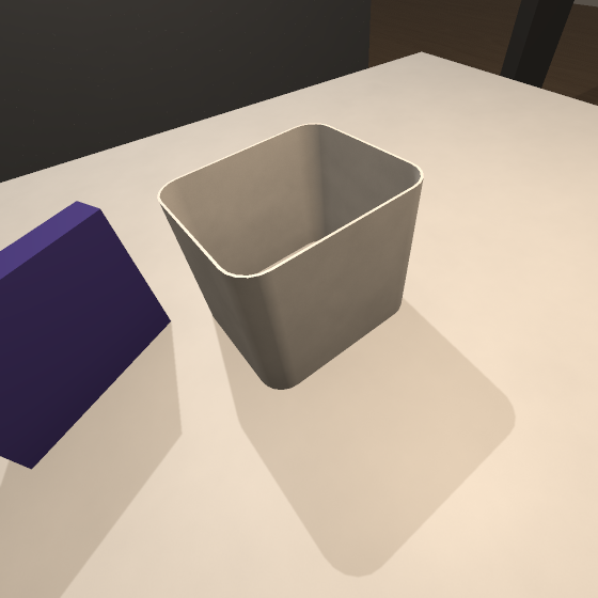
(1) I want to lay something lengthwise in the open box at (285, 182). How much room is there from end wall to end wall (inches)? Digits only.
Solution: 5
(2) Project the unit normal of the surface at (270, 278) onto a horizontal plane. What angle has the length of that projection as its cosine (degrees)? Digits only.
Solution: 1
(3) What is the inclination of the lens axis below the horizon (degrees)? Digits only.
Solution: 49
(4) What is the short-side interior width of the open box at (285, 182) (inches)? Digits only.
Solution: 5
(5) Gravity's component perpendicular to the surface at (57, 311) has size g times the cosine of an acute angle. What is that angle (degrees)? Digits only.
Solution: 90
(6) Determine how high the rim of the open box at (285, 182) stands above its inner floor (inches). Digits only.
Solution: 5
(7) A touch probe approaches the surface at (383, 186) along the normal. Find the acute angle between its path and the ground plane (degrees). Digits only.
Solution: 0
